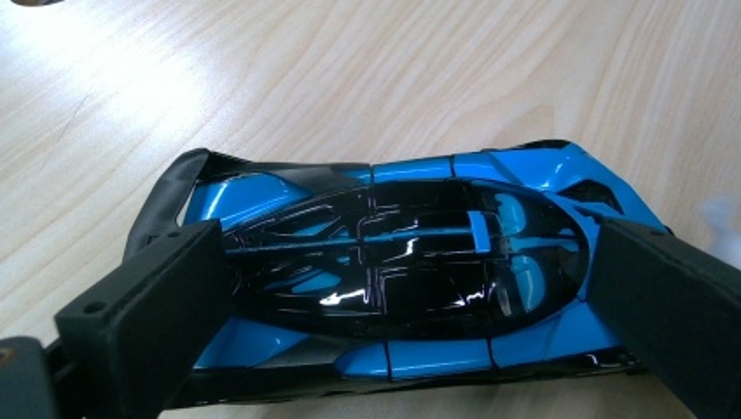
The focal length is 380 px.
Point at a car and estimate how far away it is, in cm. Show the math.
Position in the image: (409, 264)
Edges: (392, 162), (403, 389)
Span in the image = sqrt((403 - 392)^2 + (389 - 162)^2) = 227 px
Real span: about 5.9 cm
Depth = focal length * real span / span in the image = 380 * 5.9 / 227 = 9.9 cm
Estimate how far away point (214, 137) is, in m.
0.16
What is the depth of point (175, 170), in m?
0.11
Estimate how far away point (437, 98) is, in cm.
16.3
